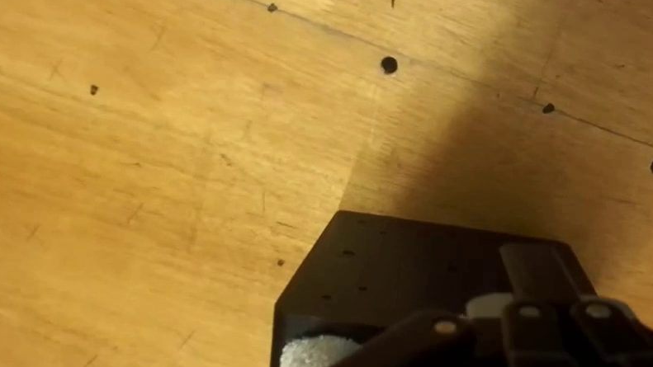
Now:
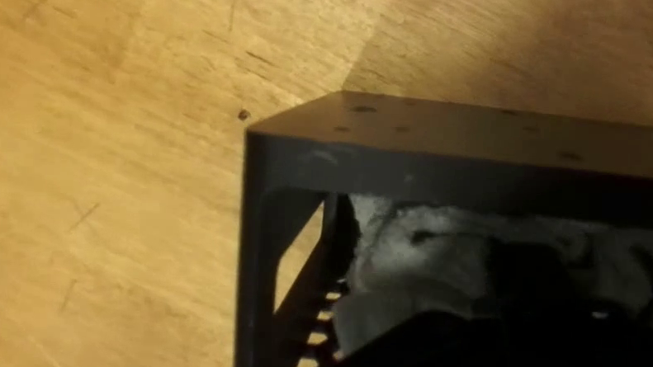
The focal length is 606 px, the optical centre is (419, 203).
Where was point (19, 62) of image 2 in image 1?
[129, 248]
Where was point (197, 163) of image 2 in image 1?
[255, 297]
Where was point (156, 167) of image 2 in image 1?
[228, 303]
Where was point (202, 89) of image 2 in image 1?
[251, 249]
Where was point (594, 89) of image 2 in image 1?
[517, 215]
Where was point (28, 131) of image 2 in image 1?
[141, 290]
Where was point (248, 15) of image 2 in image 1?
[274, 199]
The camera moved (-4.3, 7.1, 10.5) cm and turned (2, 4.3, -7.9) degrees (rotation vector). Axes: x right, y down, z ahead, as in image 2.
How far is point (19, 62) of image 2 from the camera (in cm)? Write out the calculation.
Same point in image 1: (129, 248)
Lens distortion: small
Without the rotation = (129, 248) rotated by (-2, -4.3, 7.9) degrees = (65, 226)
Disparity in y = 226 - 62 = 164 px
Pixels from centre = 226 - 203 = 23 px
Depth = (focal length * move down - pixels from centre * move ahead) / disparity = (606 * 7.1 - 23 * 10.5) / 164 = (4302.6 - 241.5) / 164 = 4061.1 / 164 = 24.8 cm
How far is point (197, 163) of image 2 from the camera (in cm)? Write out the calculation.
Same point in image 1: (255, 297)
Lens distortion: small
Without the rotation = (255, 297) rotated by (-2, -4.3, 7.9) degrees = (191, 294)
Disparity in y = 294 - 163 = 131 px
Pixels from centre = 294 - 203 = 91 px
Depth = (focal length * move down - pixels from centre * move ahead) / disparity = (606 * 7.1 - 91 * 10.5) / 131 = (4302.6 - 955.5) / 131 = 3347.1 / 131 = 25.6 cm
